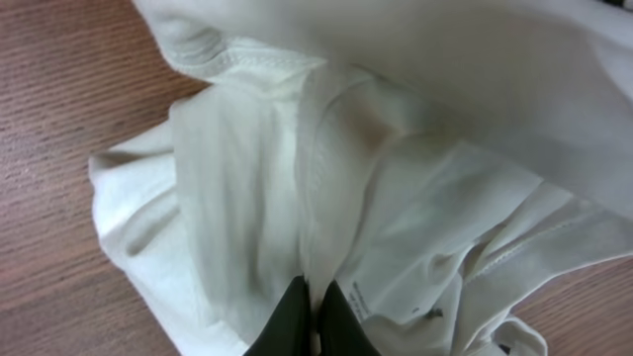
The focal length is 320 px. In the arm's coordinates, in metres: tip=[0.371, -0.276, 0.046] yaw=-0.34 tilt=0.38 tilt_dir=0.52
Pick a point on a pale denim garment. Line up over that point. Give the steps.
Pale denim garment: pixel (394, 157)
Where the gripper would land: (291, 245)
Error right in the picture ≈ 0.045 m
Error up in the picture ≈ 0.036 m
Picture right, in the arm's axes = (cos(yaw), sin(yaw)) = (cos(-0.34), sin(-0.34)) = (0.943, -0.333)
Picture up, in the arm's axes = (-sin(yaw), cos(yaw)) = (0.333, 0.943)
Move = error right × picture right + error up × picture up = 0.045 × (0.943, -0.333) + 0.036 × (0.333, 0.943) = (0.054, 0.019) m
Target = tip + move = (0.371, -0.276) + (0.054, 0.019) = (0.425, -0.257) m
Length of the move = √(0.054² + 0.019²) = 0.057 m
Lined up before moving (within 0.02 m)? 0.057 ≥ 0.02, so no
